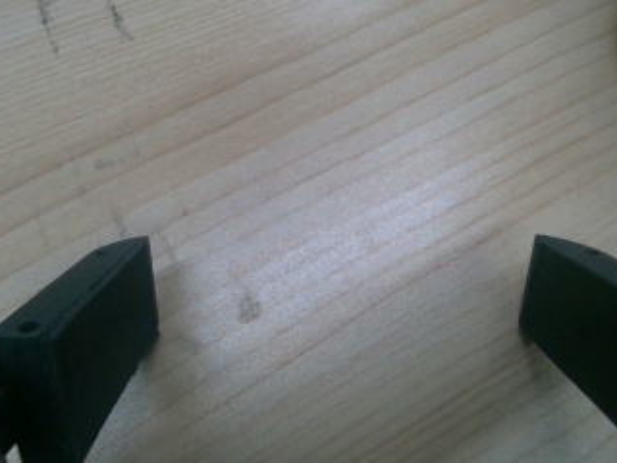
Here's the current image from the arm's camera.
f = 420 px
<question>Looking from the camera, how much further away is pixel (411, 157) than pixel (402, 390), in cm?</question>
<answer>2.0</answer>
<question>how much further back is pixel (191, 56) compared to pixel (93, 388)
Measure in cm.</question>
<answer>6.3</answer>
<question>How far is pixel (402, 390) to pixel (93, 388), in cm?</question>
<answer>6.7</answer>
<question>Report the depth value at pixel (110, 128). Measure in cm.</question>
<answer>11.9</answer>
